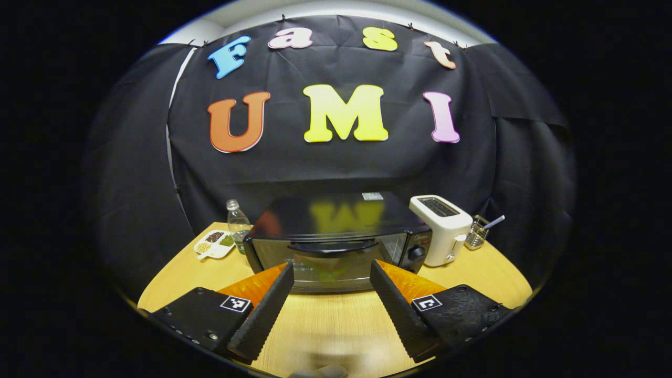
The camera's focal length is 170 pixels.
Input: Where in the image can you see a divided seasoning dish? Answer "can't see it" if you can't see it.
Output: <214, 244>
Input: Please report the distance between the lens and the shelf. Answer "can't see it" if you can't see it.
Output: can't see it
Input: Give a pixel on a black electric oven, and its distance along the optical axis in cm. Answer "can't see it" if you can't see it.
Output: <336, 231>, 24.4 centimeters
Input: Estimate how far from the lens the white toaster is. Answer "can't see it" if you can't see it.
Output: 30.0 centimeters.
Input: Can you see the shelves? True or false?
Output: False.
